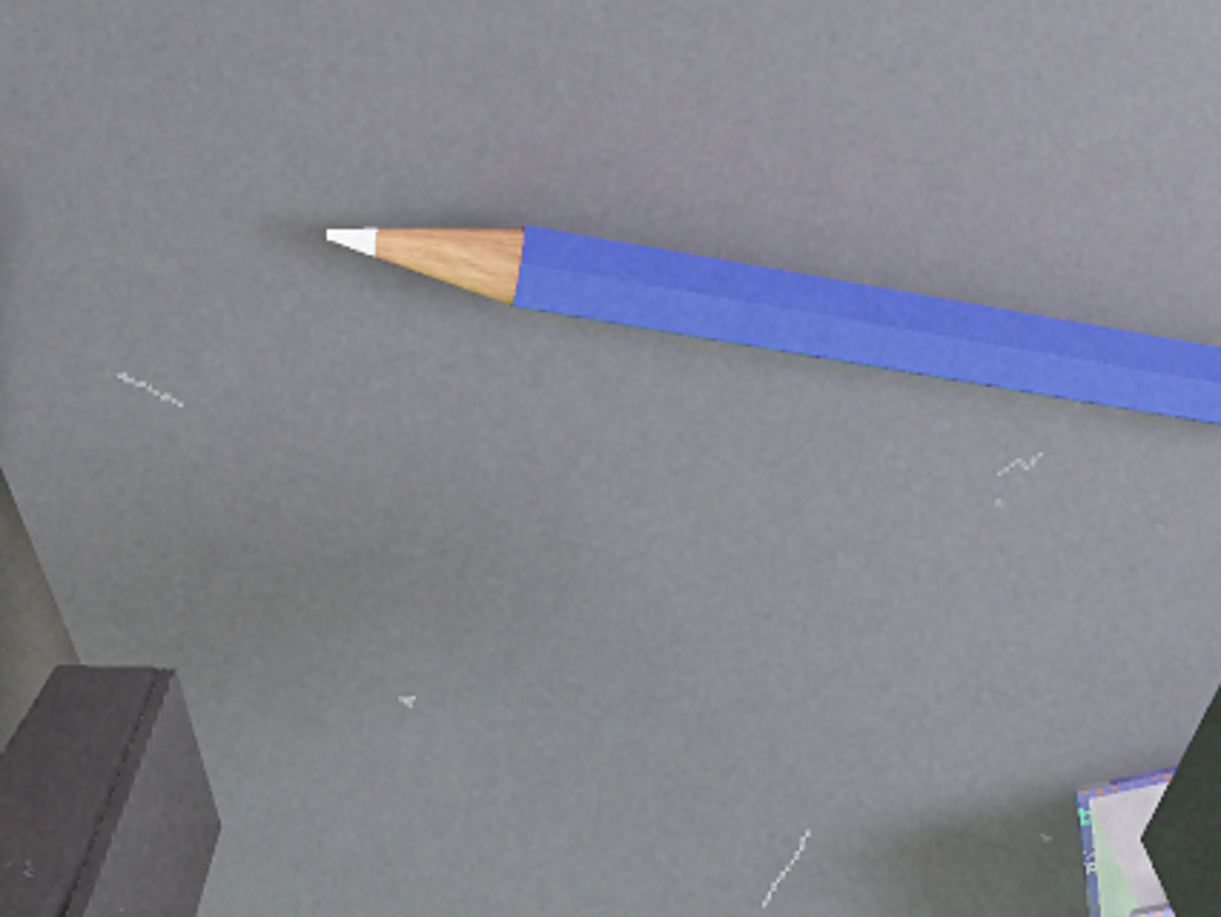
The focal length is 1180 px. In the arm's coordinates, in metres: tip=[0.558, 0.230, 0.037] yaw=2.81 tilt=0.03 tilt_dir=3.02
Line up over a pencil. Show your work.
Pencil: at (881, 328)
Where the gripper would land: (646, 458)
Offset right in the picture ≈ 0.020 m
Offset up in the picture ≈ 0.021 m
Picture right, in the arm's axes = (cos(yaw), sin(yaw)) = (cos(2.81), sin(2.81)) = (-0.946, 0.326)
Picture up, in the arm's axes = (-sin(yaw), cos(yaw)) = (-0.326, -0.946)
Move = offset right · picture right + offset up · picture up = 0.020 · (-0.946, 0.326) + 0.021 · (-0.326, -0.946) = (-0.026, -0.013) m
Goal = tip + move = (0.558, 0.230) + (-0.026, -0.013) = (0.532, 0.217) m
Distance to move = √((-0.026)² + (-0.013)²) = 0.029 m
Lined up to begin with (within 0.02 m)? 0.029 ≥ 0.02, so no
